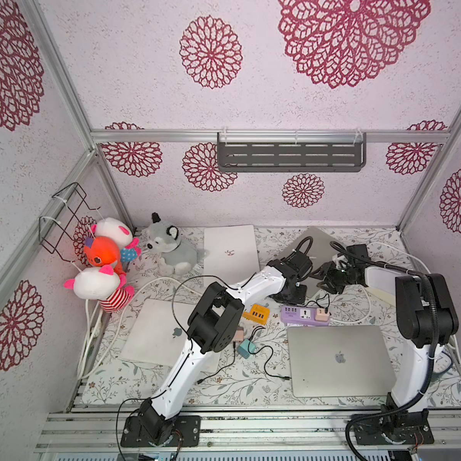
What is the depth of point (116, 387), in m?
0.831
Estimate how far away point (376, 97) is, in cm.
86.9
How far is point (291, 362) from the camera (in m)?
0.872
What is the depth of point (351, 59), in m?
0.795
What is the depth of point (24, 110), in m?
0.696
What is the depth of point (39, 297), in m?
0.756
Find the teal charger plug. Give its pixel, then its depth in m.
(247, 348), 0.866 m
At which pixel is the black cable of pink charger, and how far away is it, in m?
(234, 345), 0.901 m
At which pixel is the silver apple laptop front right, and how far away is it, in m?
(326, 361), 0.865 m
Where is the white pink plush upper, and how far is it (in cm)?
(114, 229), 95.6 cm
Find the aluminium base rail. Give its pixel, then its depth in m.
(60, 430), 0.770 m
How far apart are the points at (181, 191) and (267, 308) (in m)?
0.566
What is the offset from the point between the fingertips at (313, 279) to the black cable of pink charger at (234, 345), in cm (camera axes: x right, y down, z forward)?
-27.6, 19.5, -13.1
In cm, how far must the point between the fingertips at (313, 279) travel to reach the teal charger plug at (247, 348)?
34.7
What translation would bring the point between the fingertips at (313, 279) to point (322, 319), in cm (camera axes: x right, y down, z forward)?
0.5, 12.0, -10.8
